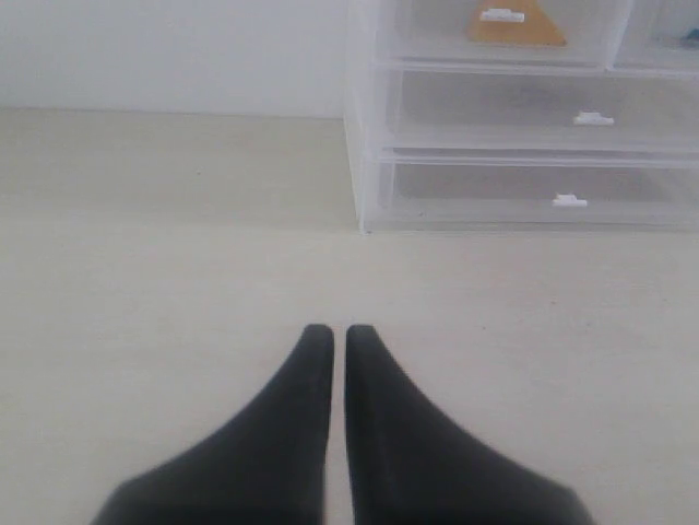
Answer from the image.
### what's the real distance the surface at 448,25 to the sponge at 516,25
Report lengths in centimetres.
4.7 centimeters

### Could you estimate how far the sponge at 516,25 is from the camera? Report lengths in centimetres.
38.1 centimeters

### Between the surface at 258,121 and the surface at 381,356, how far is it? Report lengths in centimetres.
58.6 centimeters

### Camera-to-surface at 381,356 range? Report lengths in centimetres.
9.8 centimeters

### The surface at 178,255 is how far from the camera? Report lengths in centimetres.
43.6 centimeters

